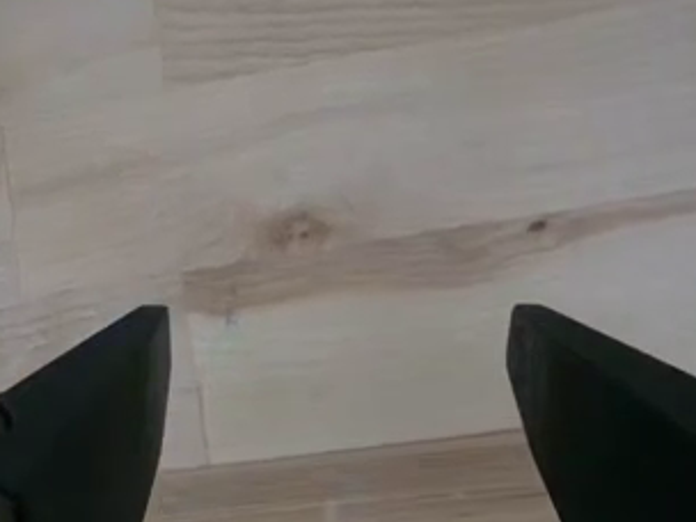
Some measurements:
What's the z-distance of the spot at (30, 1) from the camera?
Options: 11.0 centimeters | 18.9 centimeters
-> 18.9 centimeters
What's the z-distance of the spot at (117, 390) from the camera?
Options: 15.0 centimeters | 7.9 centimeters
-> 7.9 centimeters
What's the z-distance of the spot at (184, 356) from the camera?
Options: 10.8 centimeters | 18.4 centimeters
-> 18.4 centimeters
